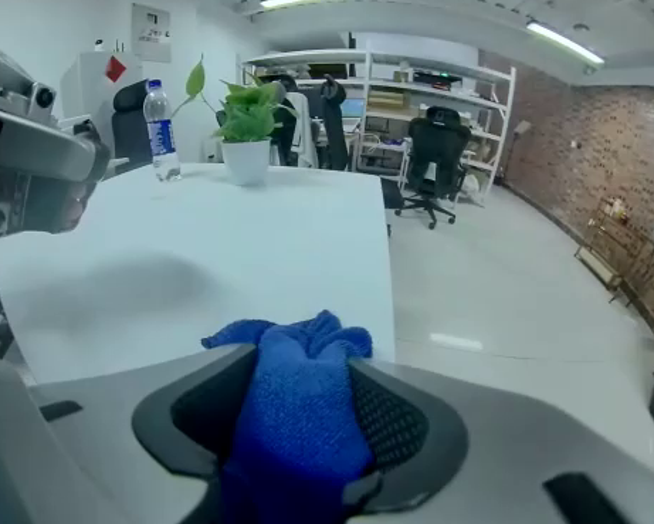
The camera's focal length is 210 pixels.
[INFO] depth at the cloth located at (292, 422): 0.2 ft
